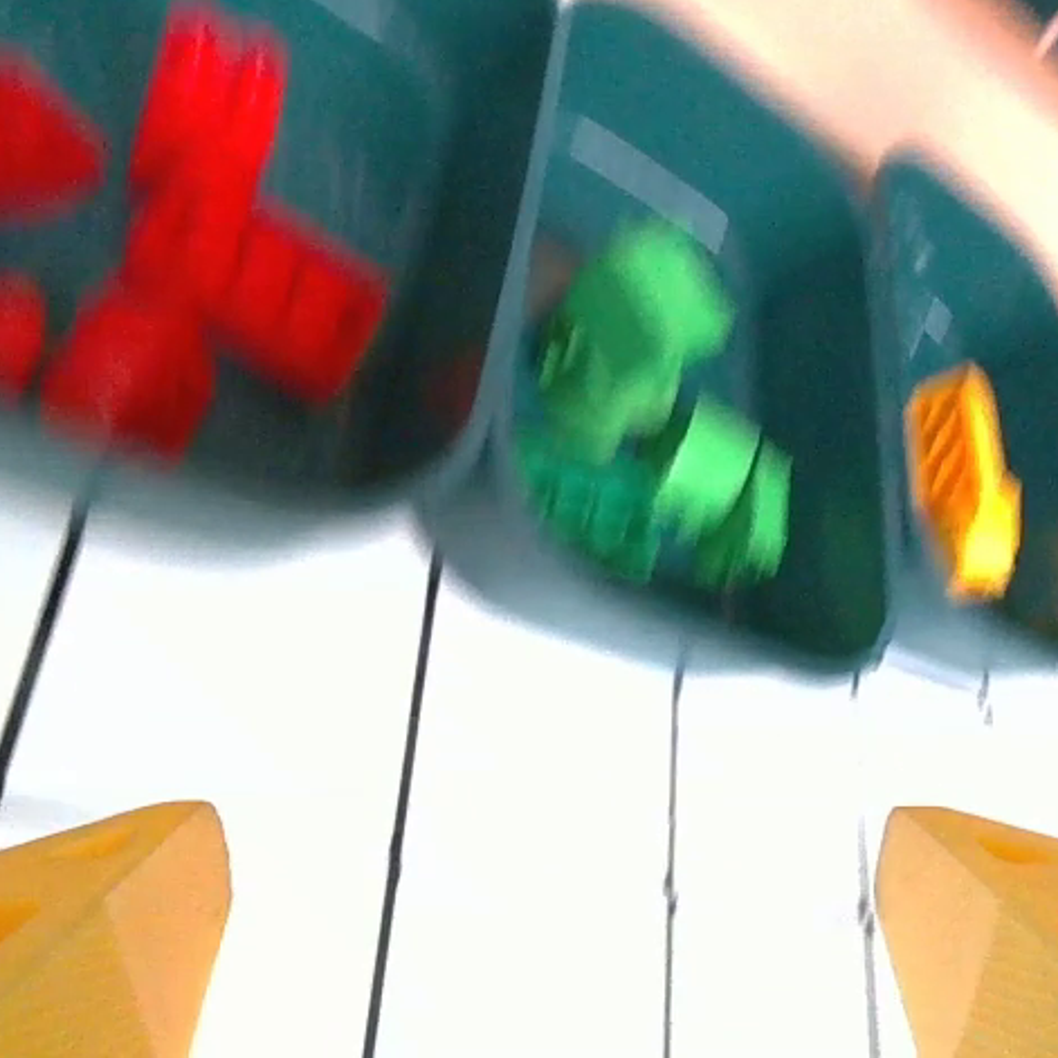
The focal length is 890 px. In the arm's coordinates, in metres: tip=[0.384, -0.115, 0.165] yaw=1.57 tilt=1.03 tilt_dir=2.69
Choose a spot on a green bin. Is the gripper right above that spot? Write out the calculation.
Green bin: pixel (416, 75)
Where the gripper would land: (167, 883)
Error right in the image ≈ 0.038 m
Error up in the image ≈ 0.277 m
Image right, in the arm's axes = (cos(yaw), sin(yaw)) = (cos(1.57), sin(1.57)) = (0.001, 1.000)
Image up, in the arm's axes = (-sin(yaw), cos(yaw)) = (-1.000, 0.001)
Move = error right * image right + error up * image up = 0.038 * (0.001, 1.000) + 0.277 * (-1.000, 0.001) = (-0.277, 0.038) m
New position = tip + move = (0.384, -0.115) + (-0.277, 0.038) = (0.107, -0.077) m
Length of the move = sqrt((-0.277)^2 + 0.038^2) = 0.280 m
Lined up (within 0.02 m)? 0.280 >= 0.02, so no
